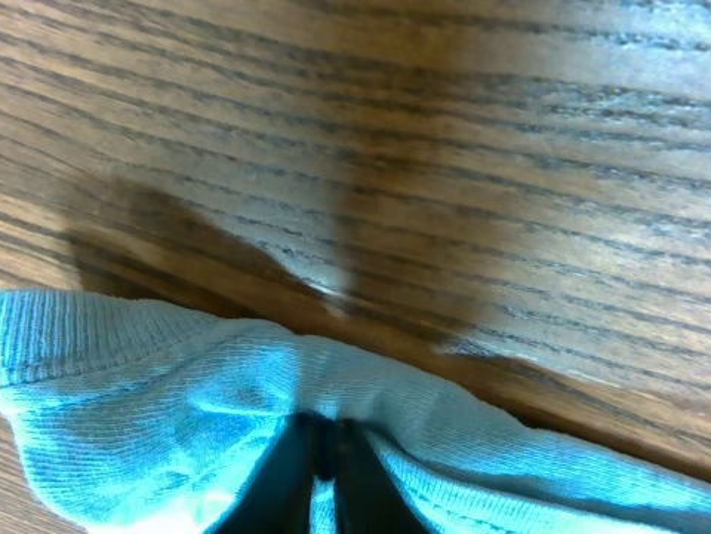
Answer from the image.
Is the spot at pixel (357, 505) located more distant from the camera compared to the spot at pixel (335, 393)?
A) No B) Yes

A

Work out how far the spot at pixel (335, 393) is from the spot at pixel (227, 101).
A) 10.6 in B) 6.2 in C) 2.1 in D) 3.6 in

C

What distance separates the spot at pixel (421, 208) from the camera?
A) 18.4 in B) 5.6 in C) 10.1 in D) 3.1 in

D

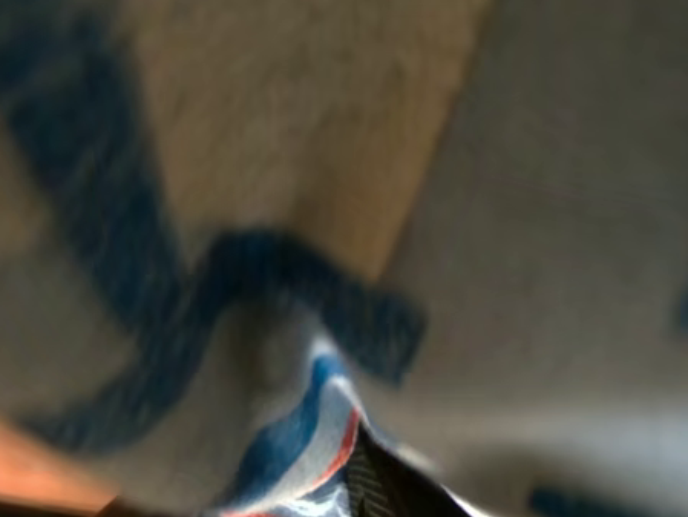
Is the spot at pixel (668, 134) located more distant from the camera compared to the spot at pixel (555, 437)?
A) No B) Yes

A

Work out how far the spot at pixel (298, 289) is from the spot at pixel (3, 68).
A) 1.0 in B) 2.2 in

B

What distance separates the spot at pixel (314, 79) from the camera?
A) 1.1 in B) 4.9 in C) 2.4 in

C

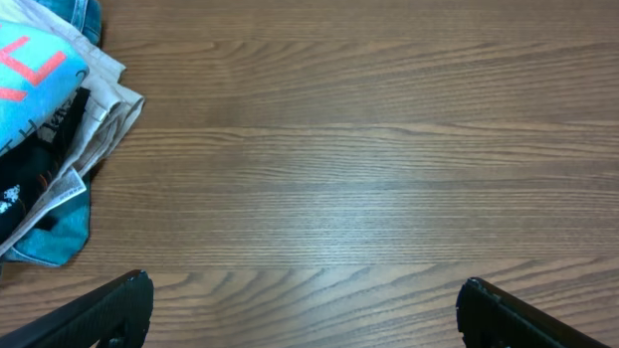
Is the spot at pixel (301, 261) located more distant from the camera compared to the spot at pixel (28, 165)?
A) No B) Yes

B

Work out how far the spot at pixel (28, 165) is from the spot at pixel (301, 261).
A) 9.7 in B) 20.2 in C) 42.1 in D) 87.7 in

A

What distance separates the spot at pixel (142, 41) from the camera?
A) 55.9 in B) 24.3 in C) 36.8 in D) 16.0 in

D

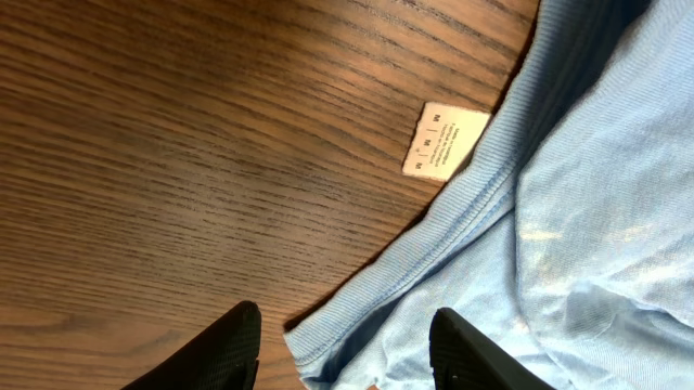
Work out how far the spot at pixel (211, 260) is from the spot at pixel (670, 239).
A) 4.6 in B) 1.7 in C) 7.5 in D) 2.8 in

C

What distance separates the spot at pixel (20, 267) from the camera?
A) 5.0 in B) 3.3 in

A

